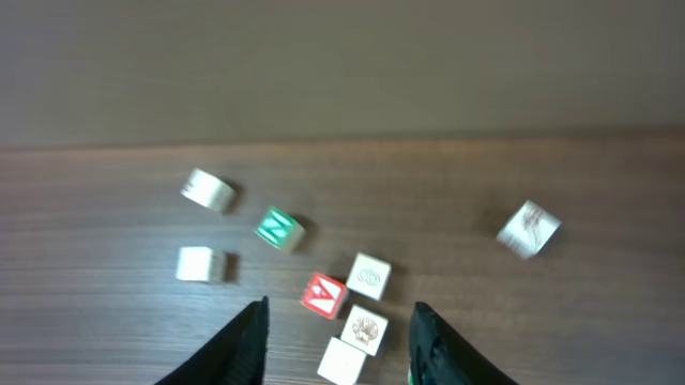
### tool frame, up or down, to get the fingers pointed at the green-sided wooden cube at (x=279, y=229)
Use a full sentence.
In the gripper frame, pointing straight at the green-sided wooden cube at (x=279, y=229) requires the gripper to move down.

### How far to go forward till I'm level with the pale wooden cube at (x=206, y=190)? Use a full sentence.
Moving straight along its axis, the tool tip reaches the level of the pale wooden cube at (x=206, y=190) after 25.2 cm.

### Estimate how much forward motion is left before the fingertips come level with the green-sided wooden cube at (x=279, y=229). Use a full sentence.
The forward distance from the fingertips along the tool axis to the green-sided wooden cube at (x=279, y=229) is 21.2 cm.

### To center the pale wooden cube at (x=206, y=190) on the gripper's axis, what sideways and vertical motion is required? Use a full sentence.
The sideways and vertical offset from the gripper's axis to the pale wooden cube at (x=206, y=190) is 13.9 cm to the left and 7.7 cm down.

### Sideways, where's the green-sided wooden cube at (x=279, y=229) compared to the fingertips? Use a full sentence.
With respect to the gripper tips, the lateral displacement of the green-sided wooden cube at (x=279, y=229) is 5.8 cm to the left.

